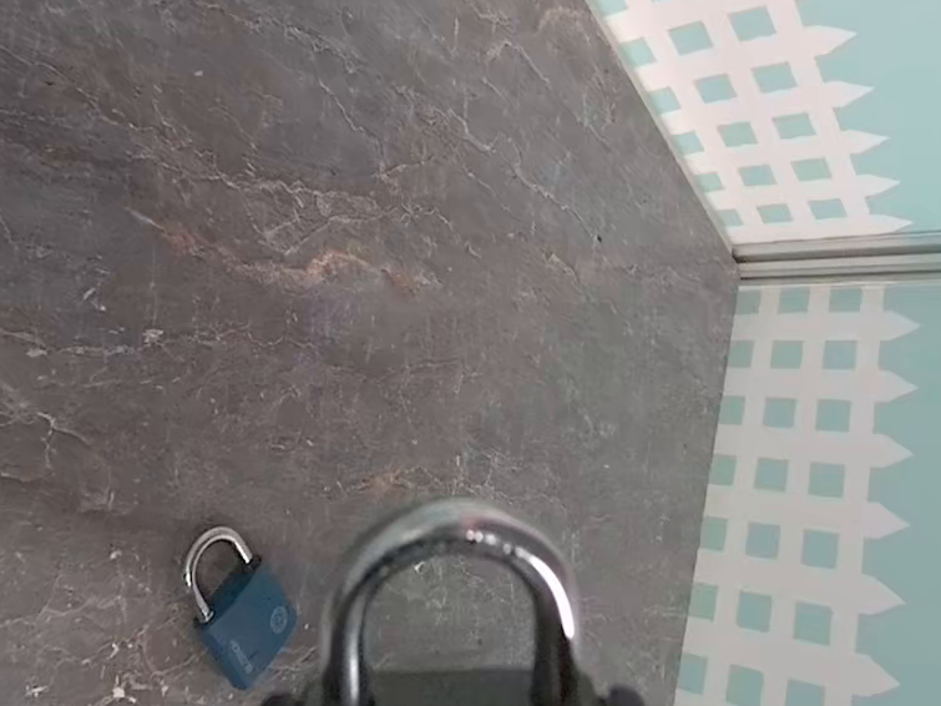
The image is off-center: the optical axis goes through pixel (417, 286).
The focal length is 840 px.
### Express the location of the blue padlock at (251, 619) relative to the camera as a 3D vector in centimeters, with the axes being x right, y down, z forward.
(-7.7, 13.6, 34.9)

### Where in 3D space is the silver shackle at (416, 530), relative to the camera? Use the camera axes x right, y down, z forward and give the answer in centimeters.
(-0.2, 2.5, 8.6)

